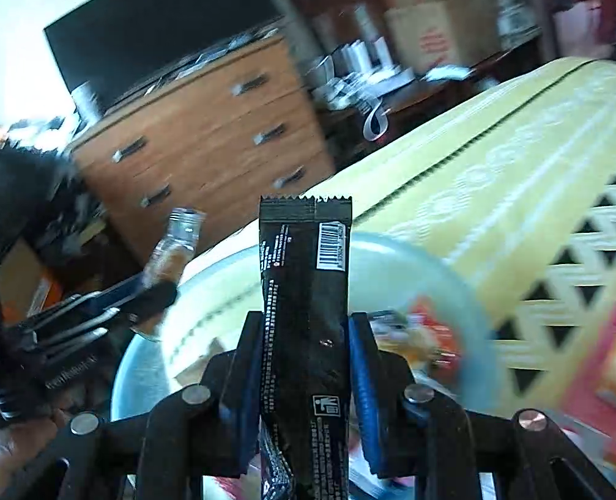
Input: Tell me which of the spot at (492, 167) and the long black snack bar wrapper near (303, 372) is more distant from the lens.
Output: The spot at (492, 167)
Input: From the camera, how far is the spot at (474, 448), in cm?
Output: 6.5 centimeters
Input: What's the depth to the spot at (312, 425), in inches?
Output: 4.0 inches
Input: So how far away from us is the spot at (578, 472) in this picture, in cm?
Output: 5.3 centimeters
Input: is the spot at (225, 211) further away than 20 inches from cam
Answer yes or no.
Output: Yes
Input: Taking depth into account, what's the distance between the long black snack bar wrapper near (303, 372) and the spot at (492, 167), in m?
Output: 0.621 meters
